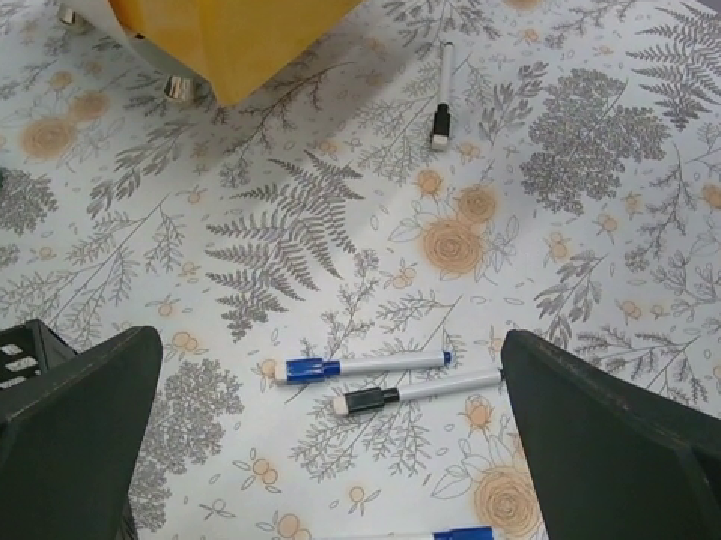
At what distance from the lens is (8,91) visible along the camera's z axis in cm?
45.4

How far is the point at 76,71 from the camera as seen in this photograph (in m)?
0.468

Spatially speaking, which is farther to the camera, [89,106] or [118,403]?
[89,106]

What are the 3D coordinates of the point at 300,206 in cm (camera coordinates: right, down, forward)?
(-4.4, -4.6, 42.7)

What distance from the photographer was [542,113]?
484 mm

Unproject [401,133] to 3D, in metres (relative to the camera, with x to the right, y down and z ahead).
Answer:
(0.031, -0.107, 0.464)

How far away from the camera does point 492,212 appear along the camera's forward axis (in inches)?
17.24

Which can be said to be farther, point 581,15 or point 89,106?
point 581,15

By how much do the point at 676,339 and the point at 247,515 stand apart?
0.301 meters

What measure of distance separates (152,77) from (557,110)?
0.330 meters

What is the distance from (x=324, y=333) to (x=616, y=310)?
7.91 inches

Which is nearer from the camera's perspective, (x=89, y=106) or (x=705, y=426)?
(x=705, y=426)

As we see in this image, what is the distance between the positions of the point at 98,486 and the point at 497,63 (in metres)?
0.480

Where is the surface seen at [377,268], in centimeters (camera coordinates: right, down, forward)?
(1.1, -0.1, 41.0)

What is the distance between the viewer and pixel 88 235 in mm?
404

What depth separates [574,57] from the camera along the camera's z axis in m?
0.515

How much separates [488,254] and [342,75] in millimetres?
193

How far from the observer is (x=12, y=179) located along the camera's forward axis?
1.374ft

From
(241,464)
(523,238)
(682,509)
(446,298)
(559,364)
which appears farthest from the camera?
(523,238)

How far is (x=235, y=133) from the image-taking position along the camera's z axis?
1.481 ft

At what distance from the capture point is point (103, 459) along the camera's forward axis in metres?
0.113

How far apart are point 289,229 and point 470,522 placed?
22.2 cm

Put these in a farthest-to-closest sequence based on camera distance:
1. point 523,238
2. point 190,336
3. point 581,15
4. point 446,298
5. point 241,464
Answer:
point 581,15 > point 523,238 > point 446,298 > point 190,336 > point 241,464
